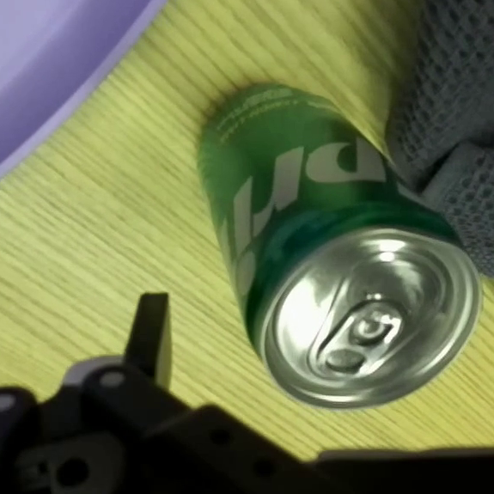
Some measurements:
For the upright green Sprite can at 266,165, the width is two inches.
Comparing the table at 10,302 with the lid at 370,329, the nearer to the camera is the lid.
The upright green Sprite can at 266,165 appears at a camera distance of seven inches.
